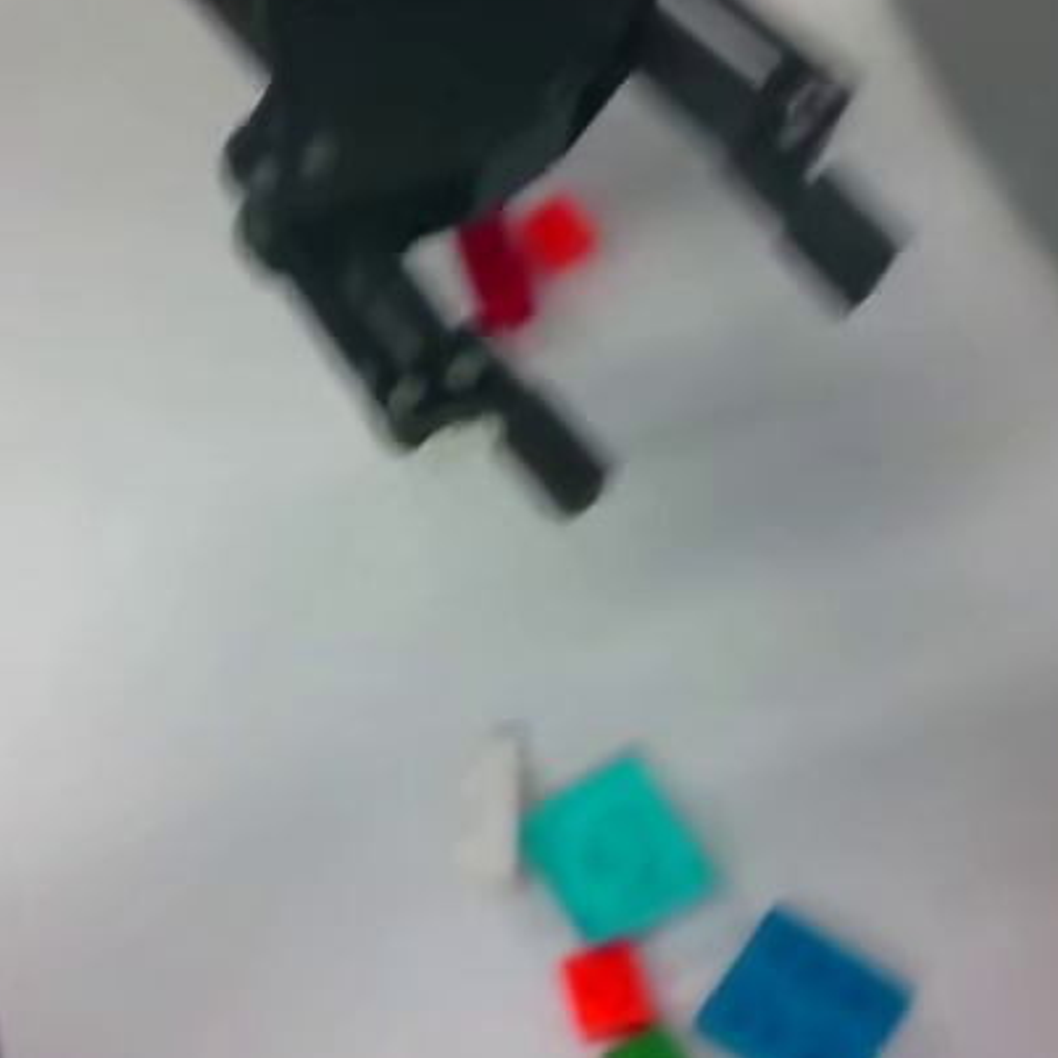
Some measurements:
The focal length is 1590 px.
The width of the teal block is 3.2 centimeters.
The teal block is at a depth of 33.9 centimeters.
